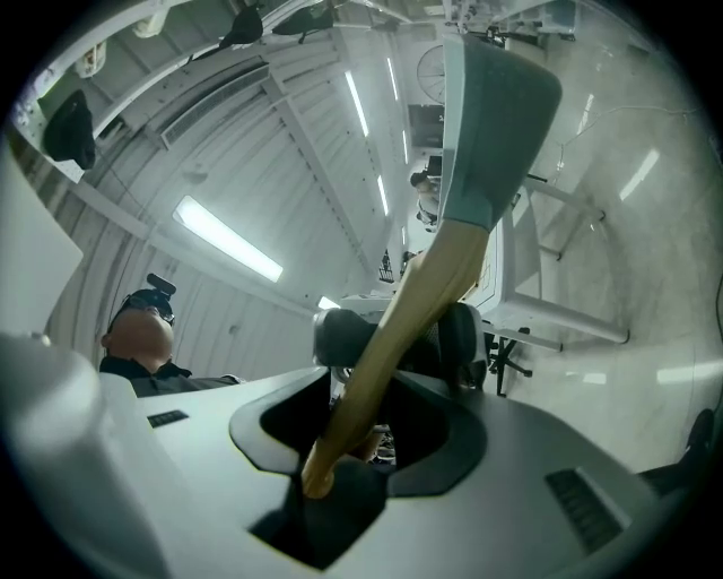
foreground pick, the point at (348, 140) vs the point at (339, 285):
The point at (348, 140).
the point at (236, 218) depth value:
1.54 m.
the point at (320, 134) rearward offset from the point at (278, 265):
0.34 m.
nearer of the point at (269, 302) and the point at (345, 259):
The point at (269, 302).
